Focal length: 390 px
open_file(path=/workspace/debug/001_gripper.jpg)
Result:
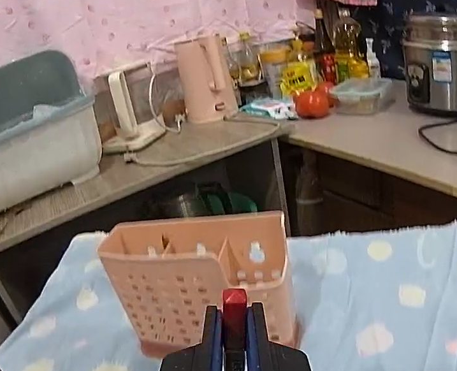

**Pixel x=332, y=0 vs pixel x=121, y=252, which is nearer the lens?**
pixel x=121, y=252

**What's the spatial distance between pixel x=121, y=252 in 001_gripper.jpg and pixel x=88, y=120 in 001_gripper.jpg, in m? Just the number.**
0.504

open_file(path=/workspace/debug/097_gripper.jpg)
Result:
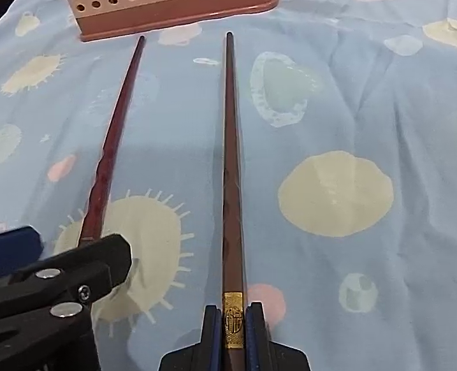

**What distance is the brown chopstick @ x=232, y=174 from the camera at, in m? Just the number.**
0.169

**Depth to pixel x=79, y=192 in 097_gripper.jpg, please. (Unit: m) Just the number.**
0.189

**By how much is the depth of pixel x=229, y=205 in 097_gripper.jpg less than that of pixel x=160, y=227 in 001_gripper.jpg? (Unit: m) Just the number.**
0.262

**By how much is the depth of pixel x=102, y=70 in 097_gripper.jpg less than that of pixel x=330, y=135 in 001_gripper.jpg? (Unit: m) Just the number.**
0.629

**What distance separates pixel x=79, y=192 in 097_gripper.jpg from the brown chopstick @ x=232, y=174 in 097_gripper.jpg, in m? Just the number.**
0.079

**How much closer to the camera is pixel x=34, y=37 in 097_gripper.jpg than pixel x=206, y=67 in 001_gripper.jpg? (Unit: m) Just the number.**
0.653

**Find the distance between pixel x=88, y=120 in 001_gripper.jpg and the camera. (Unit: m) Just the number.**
0.837

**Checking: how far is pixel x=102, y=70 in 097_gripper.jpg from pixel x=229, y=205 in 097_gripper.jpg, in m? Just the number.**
0.183

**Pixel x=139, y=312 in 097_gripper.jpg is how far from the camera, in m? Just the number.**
0.136

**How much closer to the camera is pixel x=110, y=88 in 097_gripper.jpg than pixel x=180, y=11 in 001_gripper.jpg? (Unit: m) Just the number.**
0.873

